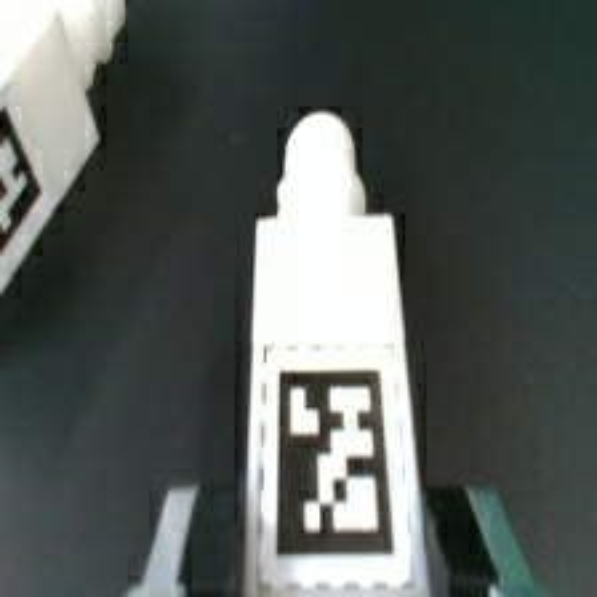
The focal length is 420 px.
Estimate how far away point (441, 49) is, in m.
0.160
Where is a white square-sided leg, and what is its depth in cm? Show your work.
Position in the image: (334, 294)
Edge pixels: (251, 354), (403, 354)
Size in pixels = 403 − 251 = 152 px
True size ≈ 2.7 cm
Distance = focal length × true size ÷ size in pixels = 420 × 2.7 ÷ 152 = 7.5 cm
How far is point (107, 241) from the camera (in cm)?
13.2
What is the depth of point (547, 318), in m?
0.121
